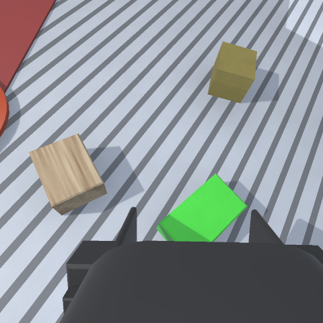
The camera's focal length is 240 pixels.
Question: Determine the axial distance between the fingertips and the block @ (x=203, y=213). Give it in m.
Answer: Close to 0.016 m.

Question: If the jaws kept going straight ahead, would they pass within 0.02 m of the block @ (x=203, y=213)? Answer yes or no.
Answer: yes

